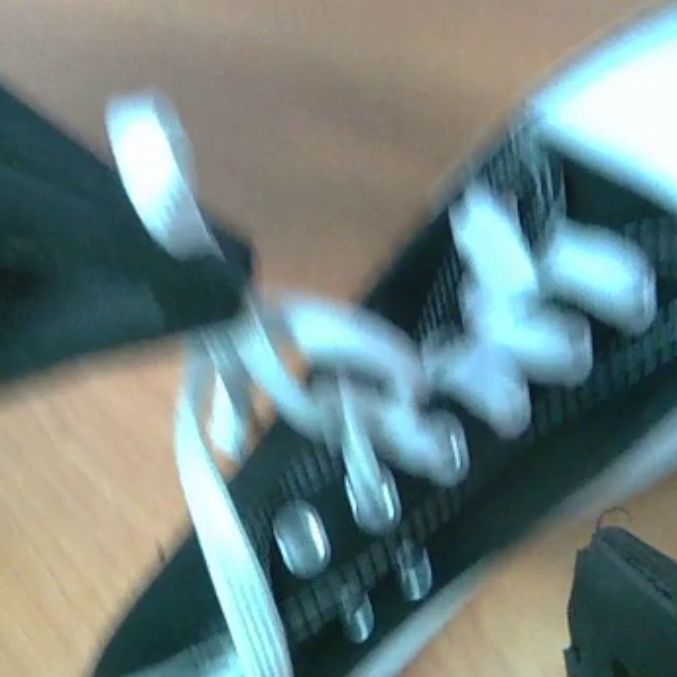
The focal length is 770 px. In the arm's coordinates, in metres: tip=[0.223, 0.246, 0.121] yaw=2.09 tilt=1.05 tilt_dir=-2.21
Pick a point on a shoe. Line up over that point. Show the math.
Shoe: pixel (624, 282)
Going straight down, the gripper lands at: (538, 628)
Offset right in the image ≈ 0.041 m
Offset up in the image ≈ 0.060 m
Image right, in the arm's axes = (cos(yaw), sin(yaw)) = (cos(2.09), sin(2.09)) = (-0.496, 0.868)
Image up, in the arm's axes = (-sin(yaw), cos(yaw)) = (-0.868, -0.496)
Move = offset right × image right + offset up × image up = 0.041 × (-0.496, 0.868) + 0.060 × (-0.868, -0.496) = (-0.072, 0.006) m
Goal = tip + move = (0.223, 0.246) + (-0.072, 0.006) = (0.151, 0.252) m
Distance to move = √((-0.072)² + 0.006²) = 0.072 m
Already lined up (within 0.02 m)? 0.072 ≥ 0.02, so no
